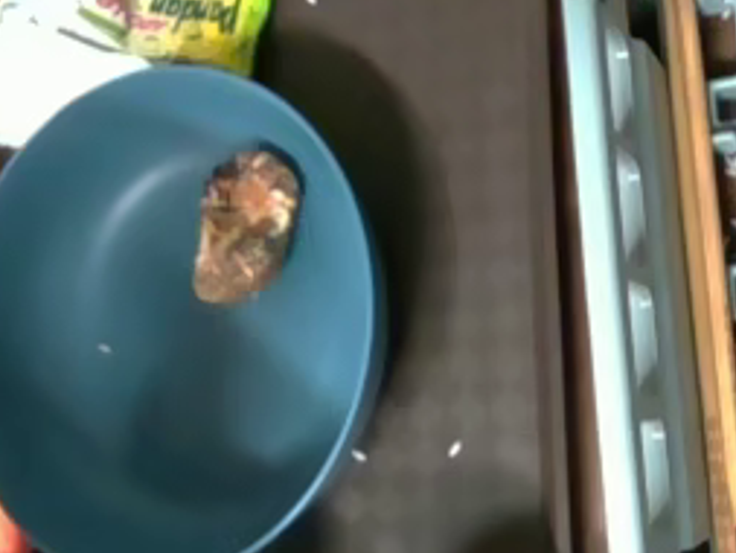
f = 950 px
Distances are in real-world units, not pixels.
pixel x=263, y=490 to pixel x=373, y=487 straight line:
4.8 cm
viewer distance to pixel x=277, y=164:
40.2 cm
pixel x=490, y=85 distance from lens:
37.6 cm
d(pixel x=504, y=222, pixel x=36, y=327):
21.9 cm
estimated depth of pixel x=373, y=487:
38.1 cm
